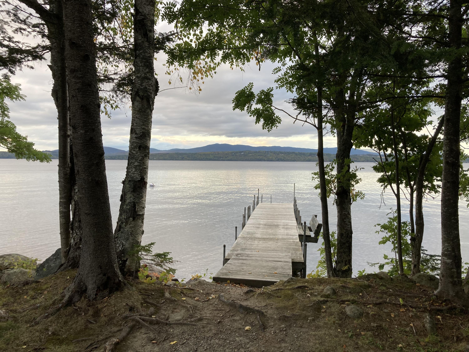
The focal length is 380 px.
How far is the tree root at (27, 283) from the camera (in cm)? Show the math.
Edge pixels: (10, 285), (39, 280)
True size ≈ 41.4 cm
Apparent size = √((39 − 10)² + (285 − 280)²) = 29 px
Depth = focal length × true size ÷ apparent size = 380 × 41.4 ÷ 29 = 542.5 cm
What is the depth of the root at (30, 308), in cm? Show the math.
Edge pixels: (18, 311), (40, 304)
True size ≈ 26.2 cm
Apparent size = √((40 − 18)² + (311 − 304)²) = 23 px
Depth = focal length × true size ÷ apparent size = 380 × 26.2 ÷ 23 = 432.9 cm
